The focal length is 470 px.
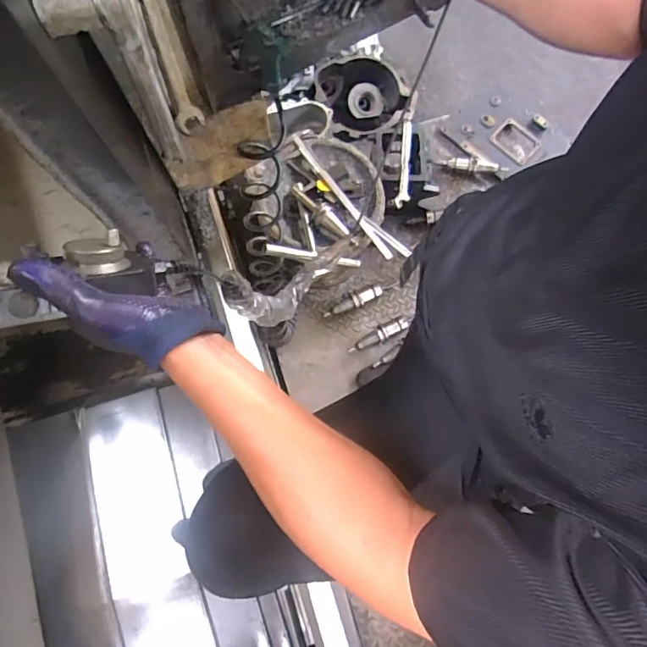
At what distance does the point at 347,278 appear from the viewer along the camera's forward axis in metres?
1.43

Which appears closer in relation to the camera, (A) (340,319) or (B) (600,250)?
(B) (600,250)

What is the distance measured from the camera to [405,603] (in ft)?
1.06

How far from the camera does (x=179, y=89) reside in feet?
2.47

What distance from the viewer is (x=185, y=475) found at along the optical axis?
1.05m

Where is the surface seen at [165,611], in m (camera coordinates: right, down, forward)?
(-0.340, 0.620, 1.014)

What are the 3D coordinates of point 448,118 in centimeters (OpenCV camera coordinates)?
(39.2, -64.4, 147.8)

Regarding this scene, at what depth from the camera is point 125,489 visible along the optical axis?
1.09m

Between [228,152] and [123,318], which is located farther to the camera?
[228,152]

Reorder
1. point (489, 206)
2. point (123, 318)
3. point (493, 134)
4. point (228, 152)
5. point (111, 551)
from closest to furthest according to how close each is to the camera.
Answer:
point (123, 318) → point (489, 206) → point (228, 152) → point (111, 551) → point (493, 134)

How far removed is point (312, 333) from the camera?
139.2 cm

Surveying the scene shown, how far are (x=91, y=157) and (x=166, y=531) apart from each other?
2.867ft

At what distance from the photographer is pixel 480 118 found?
1.49 meters

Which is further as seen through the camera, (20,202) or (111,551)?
(20,202)

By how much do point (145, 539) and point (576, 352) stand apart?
1.08 m

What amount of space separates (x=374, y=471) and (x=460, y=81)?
1842 millimetres

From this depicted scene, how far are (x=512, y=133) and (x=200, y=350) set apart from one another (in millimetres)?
1442

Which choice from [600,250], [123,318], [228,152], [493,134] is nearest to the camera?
[600,250]

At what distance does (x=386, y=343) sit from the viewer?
4.528 feet

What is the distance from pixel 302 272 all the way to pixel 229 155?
268 millimetres

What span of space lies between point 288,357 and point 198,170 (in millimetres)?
640

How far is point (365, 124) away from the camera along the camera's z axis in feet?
5.03

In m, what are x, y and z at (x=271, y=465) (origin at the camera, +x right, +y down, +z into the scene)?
(-0.039, 0.105, 0.351)
